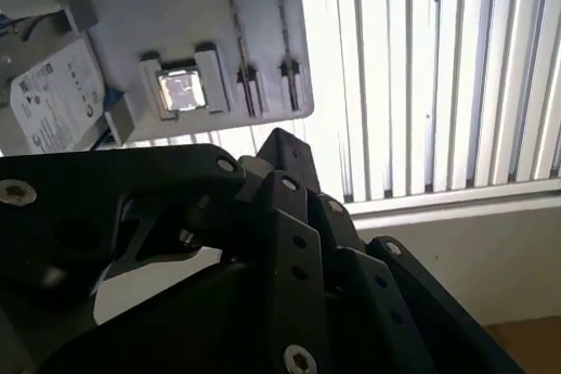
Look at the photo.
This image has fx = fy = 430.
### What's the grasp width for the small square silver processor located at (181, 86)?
3.5 centimeters

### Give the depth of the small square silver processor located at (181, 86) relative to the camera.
34.8 centimeters

